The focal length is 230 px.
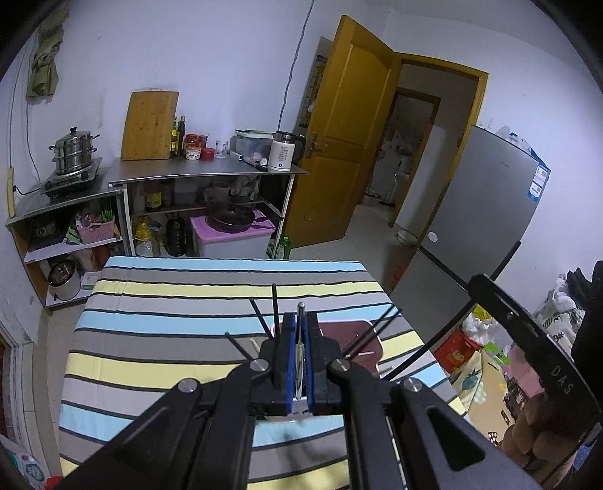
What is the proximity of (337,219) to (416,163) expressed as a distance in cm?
152.6

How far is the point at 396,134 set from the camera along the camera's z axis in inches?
127.42

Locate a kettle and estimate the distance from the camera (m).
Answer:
(283, 151), 1.258 m

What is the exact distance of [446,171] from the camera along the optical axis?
2.264m

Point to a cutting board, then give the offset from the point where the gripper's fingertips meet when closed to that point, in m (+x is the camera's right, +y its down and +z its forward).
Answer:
[150, 126], offset (-0.874, -0.821, 0.870)

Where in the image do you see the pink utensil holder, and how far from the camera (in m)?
[361,332], 0.327 m

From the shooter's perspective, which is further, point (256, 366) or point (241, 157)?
point (241, 157)

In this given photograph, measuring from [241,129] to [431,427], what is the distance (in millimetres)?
1737

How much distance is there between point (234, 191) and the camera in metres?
1.546

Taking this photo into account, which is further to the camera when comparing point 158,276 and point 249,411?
point 158,276

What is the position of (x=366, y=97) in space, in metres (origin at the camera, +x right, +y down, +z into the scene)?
(0.525, -1.248, 1.422)

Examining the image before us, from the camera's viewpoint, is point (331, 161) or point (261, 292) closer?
point (261, 292)

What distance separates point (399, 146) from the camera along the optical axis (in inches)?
134.70

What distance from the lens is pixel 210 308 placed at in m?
0.435

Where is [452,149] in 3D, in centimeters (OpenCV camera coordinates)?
(185.2, -131.3, 211.6)

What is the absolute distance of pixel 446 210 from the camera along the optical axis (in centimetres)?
102.3

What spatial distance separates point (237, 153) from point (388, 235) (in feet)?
6.995

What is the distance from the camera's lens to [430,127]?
2245 mm

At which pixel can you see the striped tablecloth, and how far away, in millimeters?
(169,313), 392 millimeters

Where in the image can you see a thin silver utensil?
[300,313]

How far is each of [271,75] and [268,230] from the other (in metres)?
1.148

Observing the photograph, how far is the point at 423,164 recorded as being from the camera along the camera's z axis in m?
2.511

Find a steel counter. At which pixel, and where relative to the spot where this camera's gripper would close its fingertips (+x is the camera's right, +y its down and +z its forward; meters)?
(203, 173), offset (-0.475, -0.462, 0.915)
